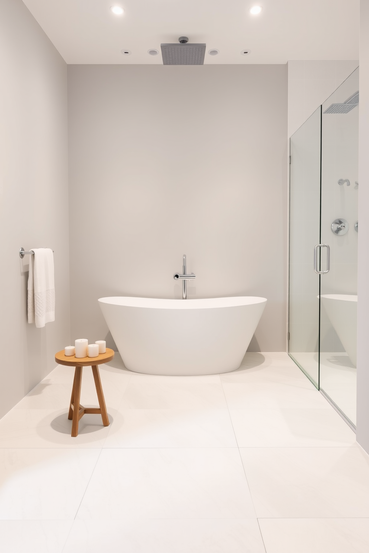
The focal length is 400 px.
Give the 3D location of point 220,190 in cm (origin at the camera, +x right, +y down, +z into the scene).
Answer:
(36, -87, 398)

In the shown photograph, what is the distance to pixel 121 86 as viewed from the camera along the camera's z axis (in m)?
3.91

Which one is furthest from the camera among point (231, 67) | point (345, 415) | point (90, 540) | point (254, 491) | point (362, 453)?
point (231, 67)

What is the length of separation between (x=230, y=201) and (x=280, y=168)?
0.60 m

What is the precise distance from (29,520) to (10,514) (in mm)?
98

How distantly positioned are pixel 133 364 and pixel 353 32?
337 cm

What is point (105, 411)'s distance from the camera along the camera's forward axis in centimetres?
240

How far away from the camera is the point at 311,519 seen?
1.58 metres

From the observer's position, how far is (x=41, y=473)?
1.91 meters

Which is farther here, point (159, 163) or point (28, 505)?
point (159, 163)

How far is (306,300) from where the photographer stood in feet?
11.1

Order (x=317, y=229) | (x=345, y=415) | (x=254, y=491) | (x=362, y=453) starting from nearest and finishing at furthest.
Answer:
1. (x=254, y=491)
2. (x=362, y=453)
3. (x=345, y=415)
4. (x=317, y=229)

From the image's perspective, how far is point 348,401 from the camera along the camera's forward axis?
2479 millimetres

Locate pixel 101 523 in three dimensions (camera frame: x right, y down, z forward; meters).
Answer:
(-0.33, 0.97, 1.56)

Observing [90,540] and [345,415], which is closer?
[90,540]

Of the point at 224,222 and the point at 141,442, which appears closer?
the point at 141,442

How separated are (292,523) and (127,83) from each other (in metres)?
3.85

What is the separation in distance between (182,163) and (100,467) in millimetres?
2925

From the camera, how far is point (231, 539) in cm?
147

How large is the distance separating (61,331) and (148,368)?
967mm

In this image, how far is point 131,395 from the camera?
9.59ft

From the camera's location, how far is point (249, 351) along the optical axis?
4070 millimetres

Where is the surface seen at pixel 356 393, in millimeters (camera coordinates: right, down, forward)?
(977, 662, 2242)
